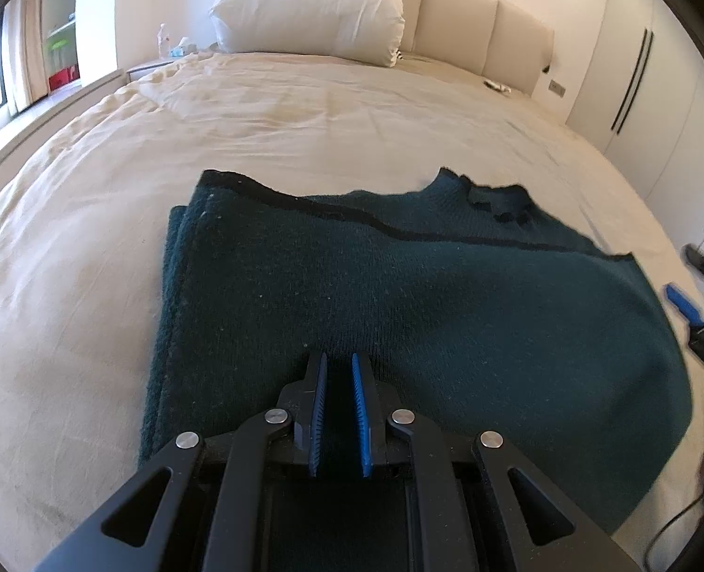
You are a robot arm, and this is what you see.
Q1. Identify the one closer to the camera: the spot at pixel (415, 374) or the spot at pixel (529, 316).
A1. The spot at pixel (415, 374)

Q2. Compute the depth difference, the spot at pixel (225, 257) minus the spot at pixel (275, 434).
A2. ~6.2 cm

Q3. I'd like the distance from the camera to the spot at pixel (129, 414).
A3. ~9.2 cm

Q4. The spot at pixel (185, 456) — depth?
A4. ~5.5 cm

Q5. Estimate how far from the lens the spot at pixel (350, 331) is.
A5. ~12.6 cm

